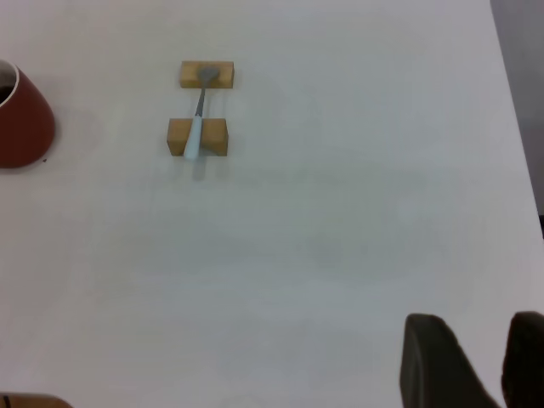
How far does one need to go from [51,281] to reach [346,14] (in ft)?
1.571

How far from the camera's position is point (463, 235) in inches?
20.34

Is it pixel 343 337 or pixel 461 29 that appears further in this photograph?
pixel 461 29

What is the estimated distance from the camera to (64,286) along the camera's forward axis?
1.627 ft

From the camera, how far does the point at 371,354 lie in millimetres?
460

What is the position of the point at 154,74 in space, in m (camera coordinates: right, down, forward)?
(-0.136, -0.162, 0.625)

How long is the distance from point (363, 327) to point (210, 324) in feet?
0.458

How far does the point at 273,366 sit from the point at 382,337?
101 millimetres

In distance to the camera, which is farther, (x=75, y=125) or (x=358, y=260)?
(x=75, y=125)

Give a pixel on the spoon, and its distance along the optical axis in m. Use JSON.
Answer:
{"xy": [197, 119], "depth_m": 0.551}

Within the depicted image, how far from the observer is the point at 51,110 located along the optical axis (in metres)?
0.584

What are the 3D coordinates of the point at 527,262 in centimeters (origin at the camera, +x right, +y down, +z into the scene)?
(25.0, 5.2, 50.2)

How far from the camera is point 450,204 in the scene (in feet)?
1.753

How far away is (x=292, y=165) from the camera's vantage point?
1.838 feet

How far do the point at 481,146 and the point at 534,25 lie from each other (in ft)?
1.224

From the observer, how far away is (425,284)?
19.37 inches

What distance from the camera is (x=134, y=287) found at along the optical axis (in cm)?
49.4

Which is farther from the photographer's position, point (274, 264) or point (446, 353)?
point (274, 264)
